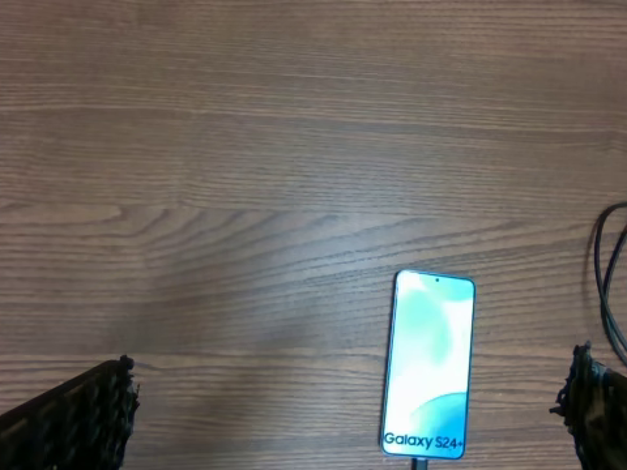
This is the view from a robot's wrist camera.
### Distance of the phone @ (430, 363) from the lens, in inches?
around 14.5 in

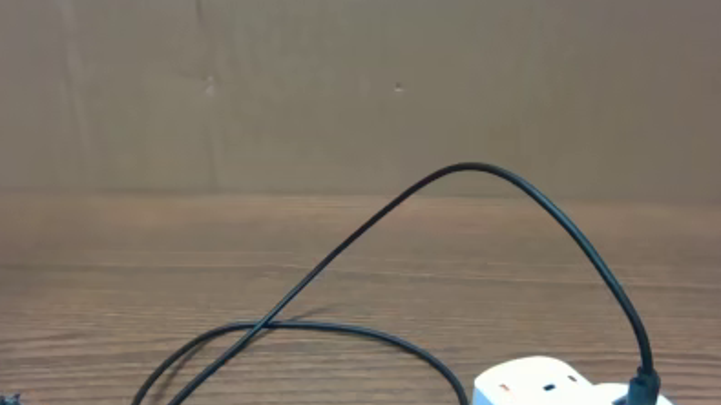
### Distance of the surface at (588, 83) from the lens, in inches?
around 23.1 in

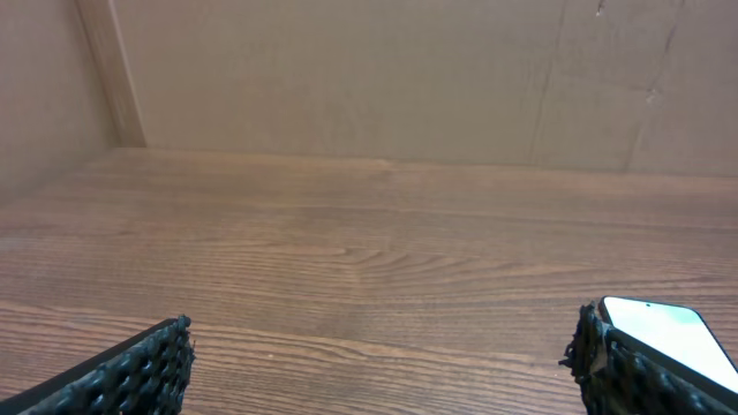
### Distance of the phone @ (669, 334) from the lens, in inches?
around 11.6 in

